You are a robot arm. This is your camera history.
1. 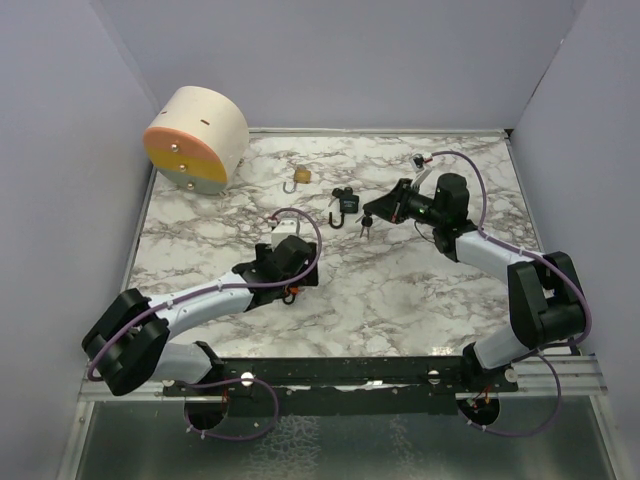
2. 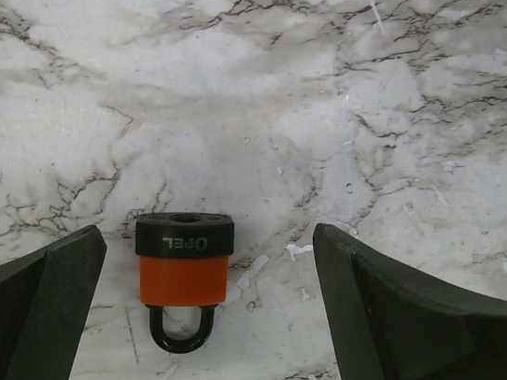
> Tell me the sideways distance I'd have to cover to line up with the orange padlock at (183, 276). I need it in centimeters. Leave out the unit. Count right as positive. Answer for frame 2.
-1.2
